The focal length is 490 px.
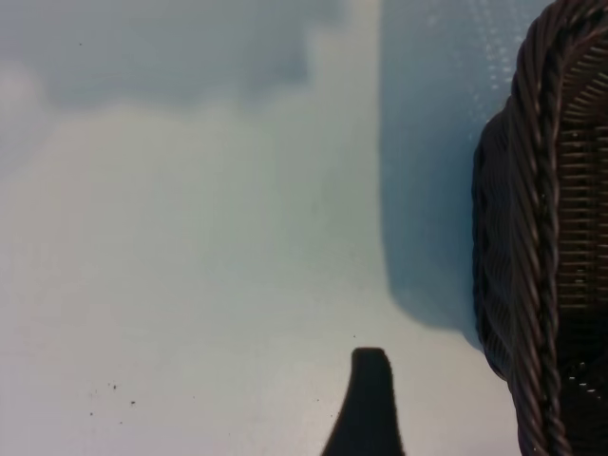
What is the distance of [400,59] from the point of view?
297 mm

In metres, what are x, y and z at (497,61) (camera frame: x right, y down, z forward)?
(0.117, -0.096, 0.309)

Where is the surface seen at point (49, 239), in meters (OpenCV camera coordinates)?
(-0.137, 0.013, 0.261)

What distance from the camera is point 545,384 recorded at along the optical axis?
20.5 centimetres

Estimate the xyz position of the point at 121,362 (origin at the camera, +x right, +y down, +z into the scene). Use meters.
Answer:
(-0.103, 0.080, 0.270)

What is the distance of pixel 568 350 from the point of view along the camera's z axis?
0.981ft

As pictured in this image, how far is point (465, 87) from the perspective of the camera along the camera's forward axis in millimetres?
306

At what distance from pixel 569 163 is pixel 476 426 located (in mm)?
173

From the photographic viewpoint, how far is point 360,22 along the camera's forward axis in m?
0.292

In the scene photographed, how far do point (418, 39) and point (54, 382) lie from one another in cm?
28.3

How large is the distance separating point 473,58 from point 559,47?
0.109 m

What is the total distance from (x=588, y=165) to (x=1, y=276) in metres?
0.335

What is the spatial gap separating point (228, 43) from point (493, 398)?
271 millimetres

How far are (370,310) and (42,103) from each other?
8.45 inches

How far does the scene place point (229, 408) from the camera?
0.282 metres

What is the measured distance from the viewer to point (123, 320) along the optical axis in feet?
0.884

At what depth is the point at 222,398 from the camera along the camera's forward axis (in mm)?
281

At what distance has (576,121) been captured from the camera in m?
0.290
